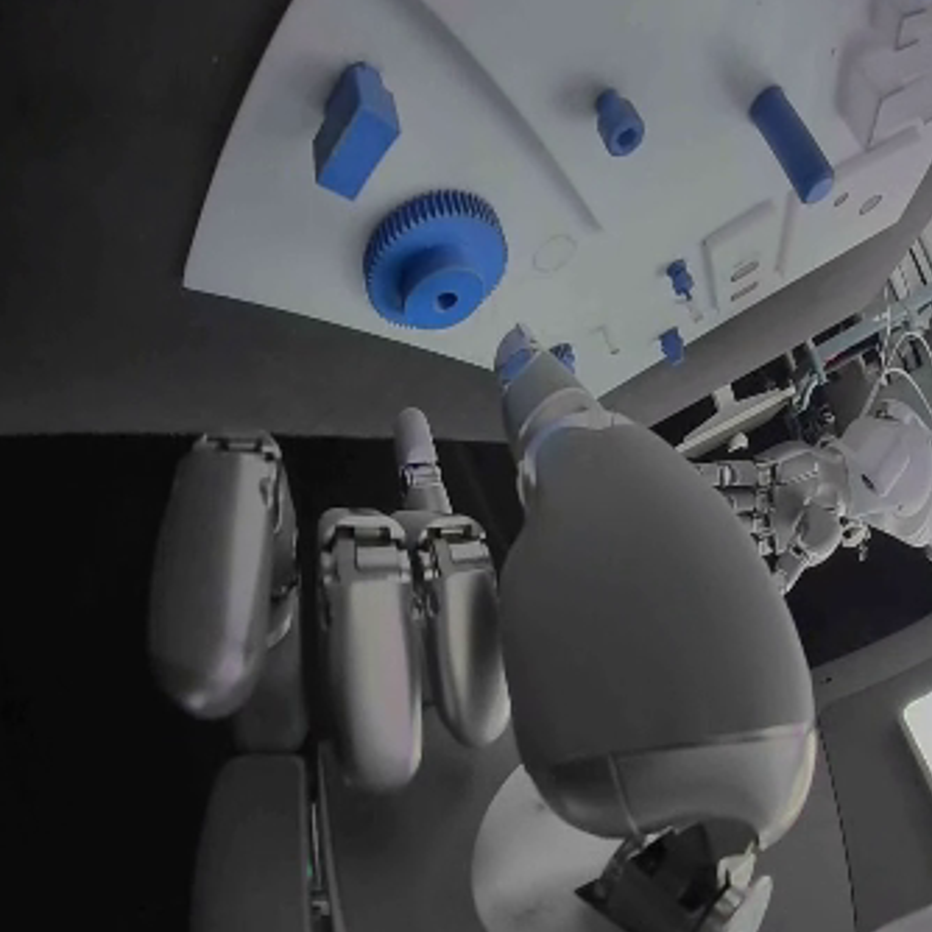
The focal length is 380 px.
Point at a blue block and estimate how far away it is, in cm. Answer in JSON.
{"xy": [355, 124], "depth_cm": 6.7}
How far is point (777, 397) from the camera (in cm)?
139.1
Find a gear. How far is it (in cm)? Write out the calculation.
Position in the image: (436, 260)
Edge pixels: (435, 191), (435, 330)
Size in pixels = 330 - 191 = 139 px
Physical size: about 4.8 cm
Distance from the camera = focal length * physical size / size in pixels = 380 * 4.8 / 139 = 13.1 cm
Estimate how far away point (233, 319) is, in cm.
13.4
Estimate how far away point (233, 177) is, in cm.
8.3
